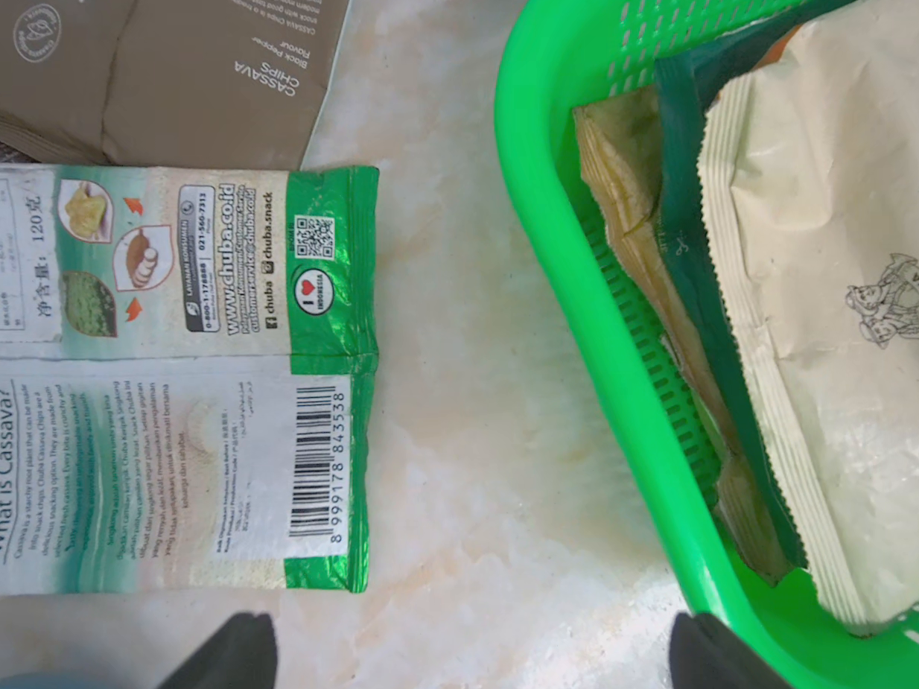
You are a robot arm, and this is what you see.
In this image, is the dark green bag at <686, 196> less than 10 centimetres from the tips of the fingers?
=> No.
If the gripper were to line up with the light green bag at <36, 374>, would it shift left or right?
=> Left.
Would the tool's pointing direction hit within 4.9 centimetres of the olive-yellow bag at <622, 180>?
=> No.
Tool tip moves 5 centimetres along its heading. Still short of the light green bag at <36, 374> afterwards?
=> Yes.
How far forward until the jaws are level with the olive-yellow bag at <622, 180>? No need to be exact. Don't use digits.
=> Fifteen centimetres.
